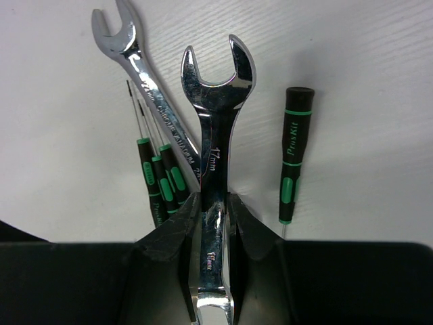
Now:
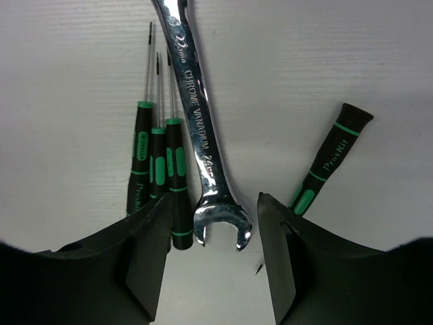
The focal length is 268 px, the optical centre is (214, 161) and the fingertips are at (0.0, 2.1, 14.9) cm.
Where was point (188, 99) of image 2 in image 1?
[166, 127]
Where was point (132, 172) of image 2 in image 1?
[149, 195]
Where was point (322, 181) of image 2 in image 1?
[295, 167]
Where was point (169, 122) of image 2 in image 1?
[161, 149]
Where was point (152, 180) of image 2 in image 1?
[164, 198]
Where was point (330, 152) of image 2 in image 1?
[288, 138]
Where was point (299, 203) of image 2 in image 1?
[283, 192]
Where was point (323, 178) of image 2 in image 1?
[296, 163]
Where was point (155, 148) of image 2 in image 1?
[158, 172]
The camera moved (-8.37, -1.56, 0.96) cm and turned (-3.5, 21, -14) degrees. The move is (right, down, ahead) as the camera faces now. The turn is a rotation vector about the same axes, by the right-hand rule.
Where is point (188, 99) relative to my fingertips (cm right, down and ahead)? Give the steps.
Same point in image 1: (166, 127)
Lens distortion: small
With the camera's turn undone = (166, 127) rotated by (3.5, -21, 14) degrees = (66, 78)
Parallax in x = 66 - 188 = -122 px
Pixels from centre = 66 - 214 = -148 px
Depth = (focal length × move right - pixels from centre × move ahead) / parallax = (268 × (-8.37) - (-148) × 0.96) / (-122) = (-2243.16 - (-142.08)) / (-122) = -2101.08 / (-122) = 17.2 cm
Right of the camera = (x - centre x) × depth / focal length = (188 - 214) × 17.2 / 268 = -1.7 cm
Down from the camera = (y - centre y) × depth / focal length = (99 - 161) × 17.2 / 268 = -4.0 cm
From the fingertips = (right, down, depth) - fingertips = (-1.7, -4.0, 17.2) - (0.0, 2.1, 14.9) = (-1.7, -6.1, 2.3) cm
Is that point where the fingertips would close? no
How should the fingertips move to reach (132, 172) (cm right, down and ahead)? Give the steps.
Same point in image 1: (149, 195)
Lens distortion: small
With the camera's turn undone = (149, 195) rotated by (3.5, -21, 14) degrees = (25, 150)
Parallax in x = 25 - 132 = -107 px
Pixels from centre = 25 - 214 = -189 px
Depth = (focal length × move right - pixels from centre × move ahead) / parallax = (268 × (-8.37) - (-189) × 0.96) / (-107) = (-2243.16 - (-181.44)) / (-107) = -2061.72 / (-107) = 19.3 cm
Right of the camera = (x - centre x) × depth / focal length = (132 - 214) × 19.3 / 268 = -5.9 cm
Down from the camera = (y - centre y) × depth / focal length = (172 - 161) × 19.3 / 268 = 0.8 cm
From the fingertips = (right, down, depth) - fingertips = (-5.9, 0.8, 19.3) - (0.0, 2.1, 14.9) = (-5.9, -1.3, 4.4) cm
Is that point where the fingertips would close? no
